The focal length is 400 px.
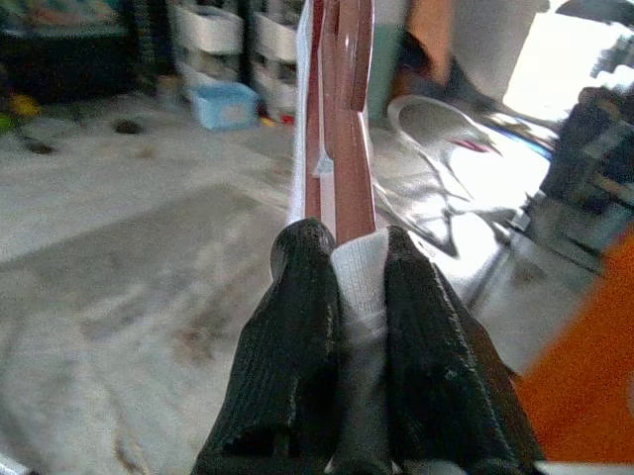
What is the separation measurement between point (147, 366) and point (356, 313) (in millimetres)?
1027

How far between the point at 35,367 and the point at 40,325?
127 mm

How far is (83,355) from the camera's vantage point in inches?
37.99

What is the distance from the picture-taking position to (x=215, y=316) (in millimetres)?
1103

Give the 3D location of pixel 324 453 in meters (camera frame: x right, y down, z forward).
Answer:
(0.001, 0.034, 0.062)

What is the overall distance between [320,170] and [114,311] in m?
1.118

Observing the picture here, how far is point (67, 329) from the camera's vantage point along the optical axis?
3.344ft

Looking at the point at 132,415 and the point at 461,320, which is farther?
the point at 132,415

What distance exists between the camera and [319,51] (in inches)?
5.60

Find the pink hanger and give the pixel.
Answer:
(341, 118)

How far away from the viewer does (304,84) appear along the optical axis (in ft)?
0.576

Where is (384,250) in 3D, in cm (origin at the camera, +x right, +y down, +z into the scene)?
(1.3, 0.4, 8.0)

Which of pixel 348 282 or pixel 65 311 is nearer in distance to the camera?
pixel 348 282

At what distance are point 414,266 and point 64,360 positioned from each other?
111.2cm

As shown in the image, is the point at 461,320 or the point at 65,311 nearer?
the point at 461,320

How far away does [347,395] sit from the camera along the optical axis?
0.219ft

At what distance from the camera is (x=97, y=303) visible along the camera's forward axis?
109.4cm

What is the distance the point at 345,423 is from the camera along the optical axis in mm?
66
